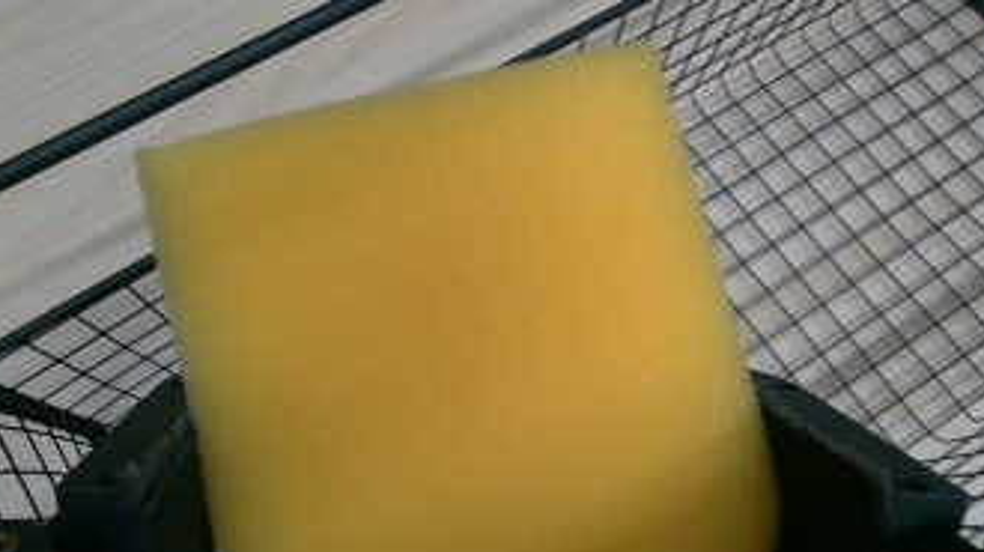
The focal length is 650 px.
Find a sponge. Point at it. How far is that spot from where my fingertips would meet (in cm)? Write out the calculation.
Where the fingertips would meet: at (469, 401), depth ≈ 11.4 cm
Sponge: at (469, 389), depth ≈ 7.6 cm
Ahead = object depth - fingertip depth = 7.6 - 11.4 = -3.8 cm
Right of the fingertips ≈ -0.3 cm
Down from the fingertips ≈ -0.4 cm
Distance = sqrt(ahead^2 + right^2 + down^2) = sqrt((-3.8)^2 + (-0.3)^2 + (-0.4)^2) = 3.8 cm
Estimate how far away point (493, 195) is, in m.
0.077
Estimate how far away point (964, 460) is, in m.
0.204
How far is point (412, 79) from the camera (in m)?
0.244
